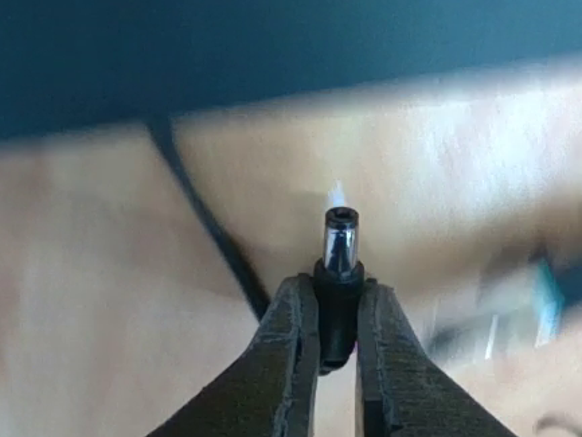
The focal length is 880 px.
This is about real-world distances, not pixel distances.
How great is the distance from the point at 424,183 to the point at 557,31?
3.2 cm

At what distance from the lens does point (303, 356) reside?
4.41 inches

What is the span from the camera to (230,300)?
15.2 cm

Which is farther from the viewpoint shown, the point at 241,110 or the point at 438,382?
the point at 241,110

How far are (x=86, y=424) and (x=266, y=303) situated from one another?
41 millimetres

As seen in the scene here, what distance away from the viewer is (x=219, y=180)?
14.3 centimetres

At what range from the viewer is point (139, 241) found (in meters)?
0.147

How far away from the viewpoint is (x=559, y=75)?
137 millimetres

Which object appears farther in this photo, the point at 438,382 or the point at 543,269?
the point at 543,269

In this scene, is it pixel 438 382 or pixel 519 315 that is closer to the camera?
pixel 438 382

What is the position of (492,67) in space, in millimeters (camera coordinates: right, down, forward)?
(32, -24, 136)

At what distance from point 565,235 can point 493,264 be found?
13 mm

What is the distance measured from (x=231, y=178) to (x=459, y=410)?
0.064m

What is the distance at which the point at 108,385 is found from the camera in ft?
0.520

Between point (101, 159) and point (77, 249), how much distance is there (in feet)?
0.054

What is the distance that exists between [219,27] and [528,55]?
0.052 m

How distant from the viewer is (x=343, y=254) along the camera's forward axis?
0.141 meters

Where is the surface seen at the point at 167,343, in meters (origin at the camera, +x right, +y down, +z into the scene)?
(-0.021, 0.022, 0.155)

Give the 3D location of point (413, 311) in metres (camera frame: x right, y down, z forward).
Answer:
(0.022, 0.016, 0.154)

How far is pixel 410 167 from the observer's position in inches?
5.64

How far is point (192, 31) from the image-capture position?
11.1 centimetres
